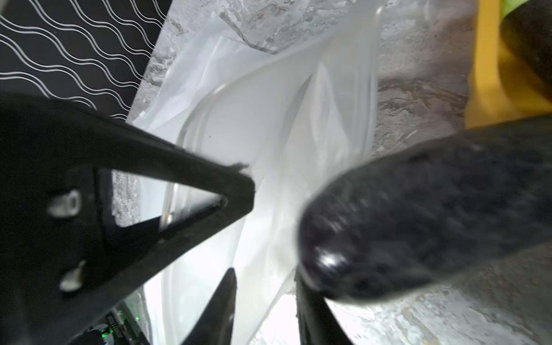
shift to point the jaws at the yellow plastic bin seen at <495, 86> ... right 0.110 m, up 0.079 m
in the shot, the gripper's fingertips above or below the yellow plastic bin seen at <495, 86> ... below
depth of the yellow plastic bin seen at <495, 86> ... 0.094 m
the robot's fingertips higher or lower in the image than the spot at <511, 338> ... higher
